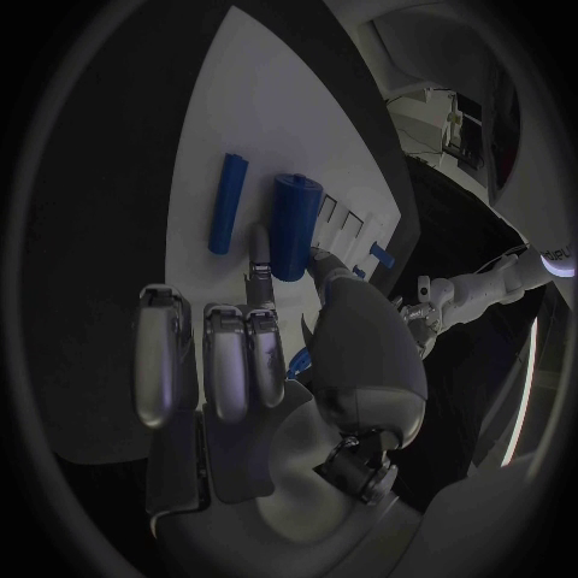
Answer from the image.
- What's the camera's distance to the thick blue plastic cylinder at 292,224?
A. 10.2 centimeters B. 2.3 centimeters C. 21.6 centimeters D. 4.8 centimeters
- A
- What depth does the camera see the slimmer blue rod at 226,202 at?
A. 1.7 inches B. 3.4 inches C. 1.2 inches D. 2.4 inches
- B
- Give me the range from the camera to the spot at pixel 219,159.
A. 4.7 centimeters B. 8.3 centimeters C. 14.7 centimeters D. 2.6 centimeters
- B
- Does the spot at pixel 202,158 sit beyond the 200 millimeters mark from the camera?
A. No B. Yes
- A
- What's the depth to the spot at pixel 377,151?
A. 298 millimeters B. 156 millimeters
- B
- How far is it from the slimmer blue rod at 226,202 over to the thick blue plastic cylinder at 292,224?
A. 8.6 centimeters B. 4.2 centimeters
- B
